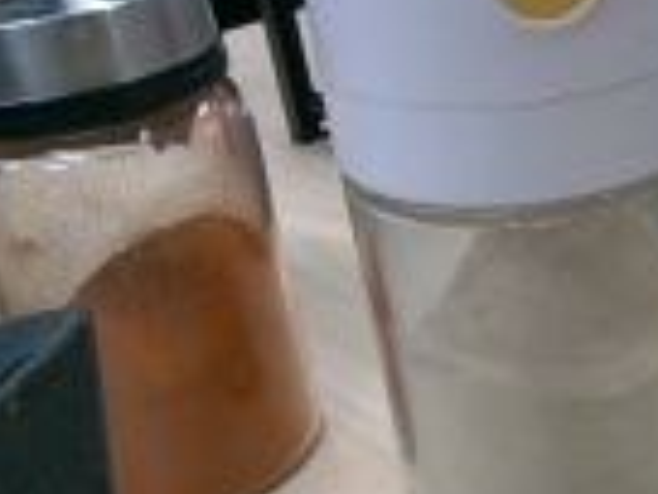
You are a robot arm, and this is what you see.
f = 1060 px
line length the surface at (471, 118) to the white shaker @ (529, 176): 1.2 centimeters.
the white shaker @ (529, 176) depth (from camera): 14.8 centimeters.
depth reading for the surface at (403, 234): 16.2 centimeters.
